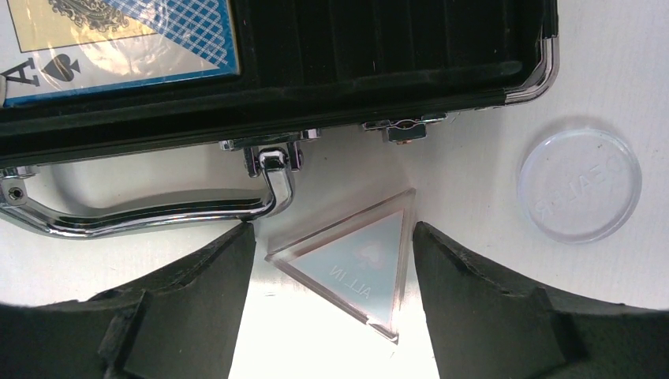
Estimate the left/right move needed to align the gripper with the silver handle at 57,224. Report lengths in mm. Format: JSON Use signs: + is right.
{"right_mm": -114}
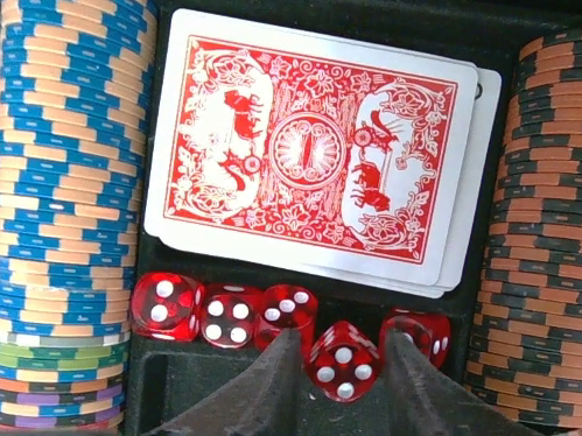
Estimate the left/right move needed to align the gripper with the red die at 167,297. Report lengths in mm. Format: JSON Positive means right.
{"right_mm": -50}
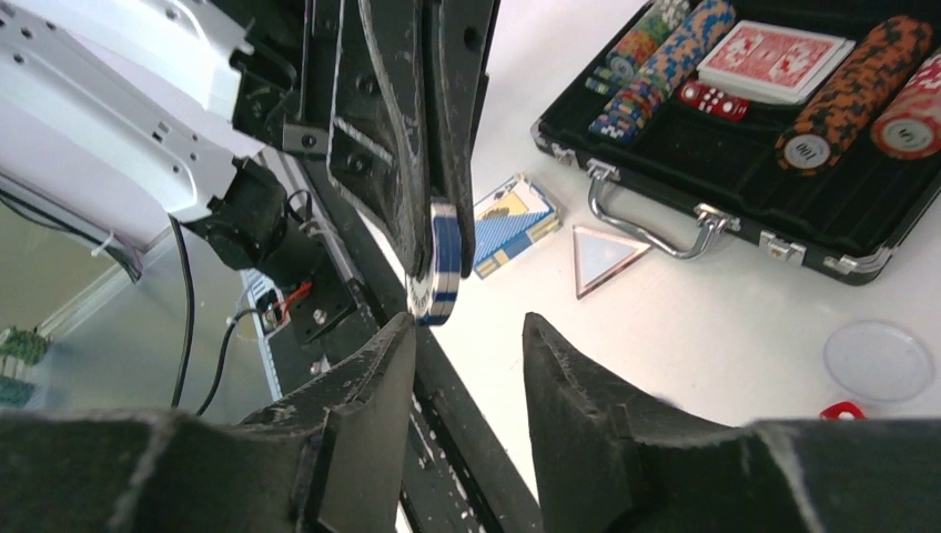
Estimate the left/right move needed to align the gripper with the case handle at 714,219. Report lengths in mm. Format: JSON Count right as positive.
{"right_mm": 173}
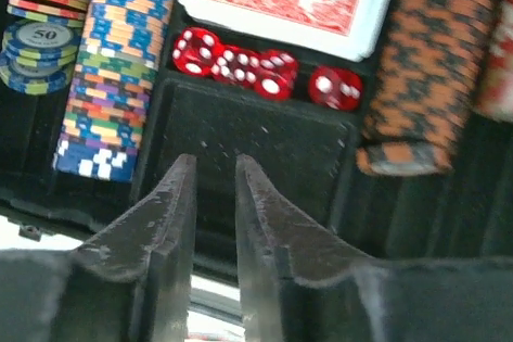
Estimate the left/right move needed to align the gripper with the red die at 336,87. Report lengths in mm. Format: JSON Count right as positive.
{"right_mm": 55}
